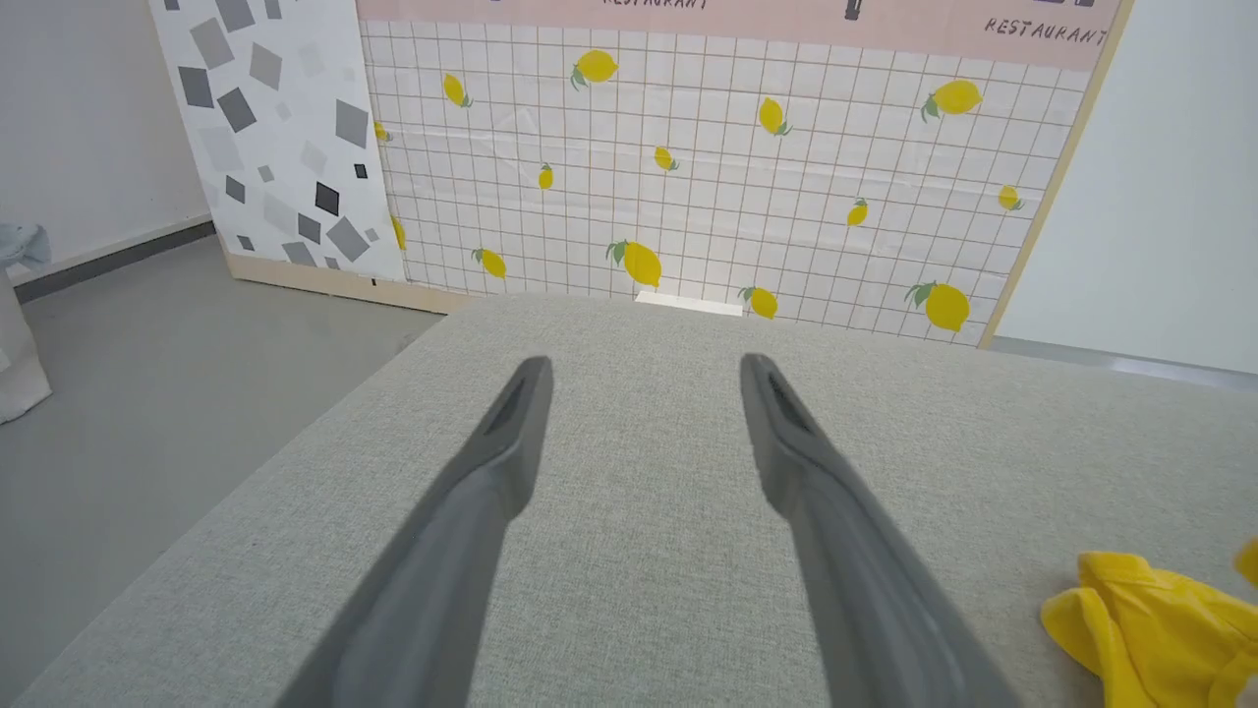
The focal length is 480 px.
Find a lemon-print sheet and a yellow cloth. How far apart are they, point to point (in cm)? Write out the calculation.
Lemon-print sheet: at (792, 180), depth ~ 83.2 cm
Yellow cloth: at (1146, 625), depth ~ 17.1 cm
Gap in the image plane ~ 39.8 cm
Depth gap = 83.2 - 17.1 = 66.1 cm
Total distance = sqrt(gap in the image plane**2 + depth gap**2) = sqrt(39.8**2 + 66.1**2) = 77.2 cm
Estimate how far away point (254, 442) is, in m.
0.786
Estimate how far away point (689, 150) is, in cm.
84.3
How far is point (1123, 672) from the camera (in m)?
0.163
